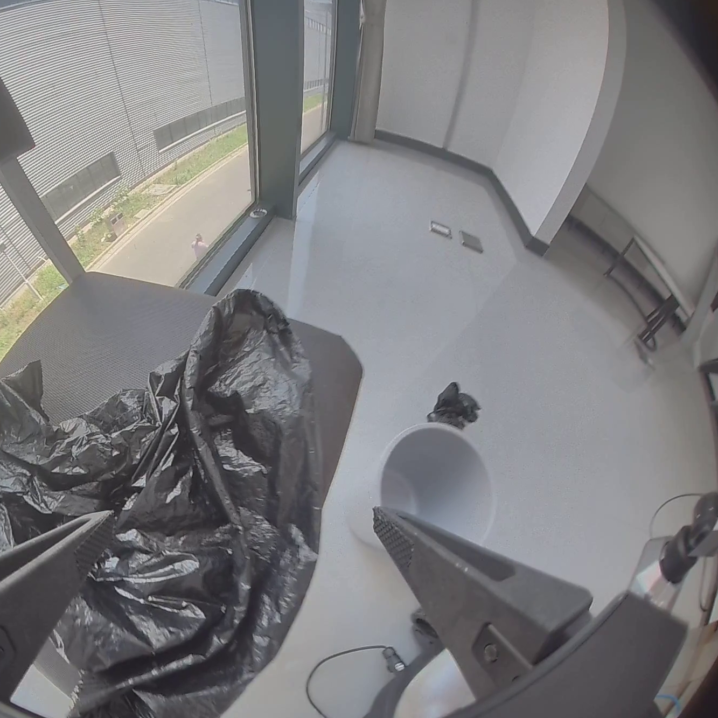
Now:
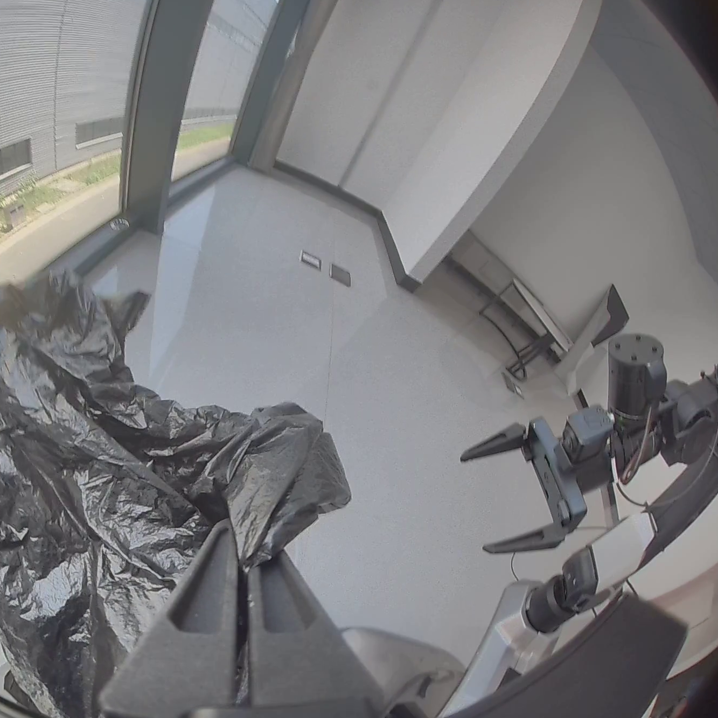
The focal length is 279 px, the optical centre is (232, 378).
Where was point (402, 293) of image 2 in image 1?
[531, 257]
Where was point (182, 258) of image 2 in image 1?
[322, 240]
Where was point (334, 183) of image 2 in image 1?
[438, 146]
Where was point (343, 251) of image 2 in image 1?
[467, 216]
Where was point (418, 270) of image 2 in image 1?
[544, 231]
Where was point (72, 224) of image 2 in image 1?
[218, 217]
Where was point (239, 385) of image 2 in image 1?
[402, 357]
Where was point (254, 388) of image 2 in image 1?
[415, 359]
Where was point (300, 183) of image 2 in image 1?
[404, 150]
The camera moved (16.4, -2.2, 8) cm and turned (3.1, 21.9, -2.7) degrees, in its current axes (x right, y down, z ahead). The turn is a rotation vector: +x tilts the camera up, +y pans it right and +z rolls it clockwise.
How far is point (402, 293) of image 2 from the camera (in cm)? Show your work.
In image 1: (531, 257)
Lens distortion: too large to triangulate
Depth ≈ 146.3 cm
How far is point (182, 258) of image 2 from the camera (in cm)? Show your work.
In image 1: (322, 240)
Lens distortion: too large to triangulate
Depth ≈ 103.3 cm
